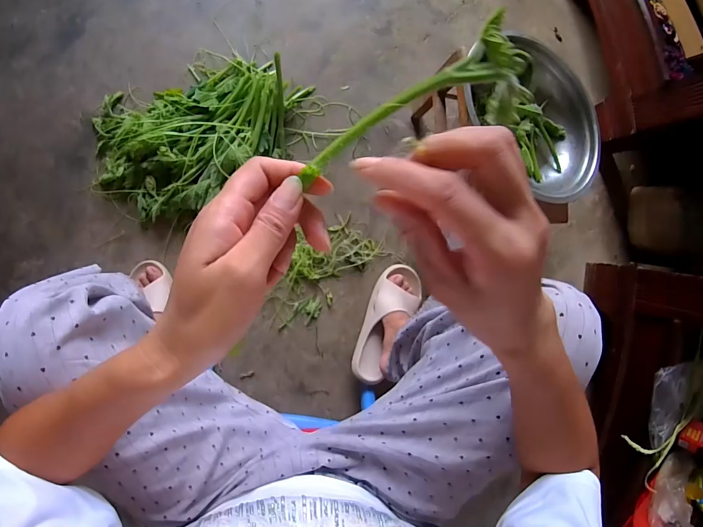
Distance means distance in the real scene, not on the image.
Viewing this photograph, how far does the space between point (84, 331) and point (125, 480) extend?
158 millimetres

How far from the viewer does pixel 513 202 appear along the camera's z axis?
0.160 m

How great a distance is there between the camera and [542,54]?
498 millimetres

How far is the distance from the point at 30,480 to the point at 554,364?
377 mm

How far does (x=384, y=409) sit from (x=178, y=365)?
0.312 metres

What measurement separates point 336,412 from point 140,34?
993 mm

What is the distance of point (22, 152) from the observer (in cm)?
63.4

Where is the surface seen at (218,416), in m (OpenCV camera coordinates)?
(-0.160, 0.192, 0.429)

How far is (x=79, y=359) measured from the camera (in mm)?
256

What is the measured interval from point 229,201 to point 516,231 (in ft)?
0.459

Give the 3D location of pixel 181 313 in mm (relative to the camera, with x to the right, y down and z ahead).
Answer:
(-84, 25, 175)

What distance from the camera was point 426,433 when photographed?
38.3 cm

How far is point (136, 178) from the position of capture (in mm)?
680

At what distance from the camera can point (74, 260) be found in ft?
2.247

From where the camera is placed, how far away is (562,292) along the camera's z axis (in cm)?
34.1

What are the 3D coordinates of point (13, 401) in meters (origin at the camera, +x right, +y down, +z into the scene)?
(-0.285, 0.120, 0.219)

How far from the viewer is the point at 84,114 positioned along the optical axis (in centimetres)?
66.3
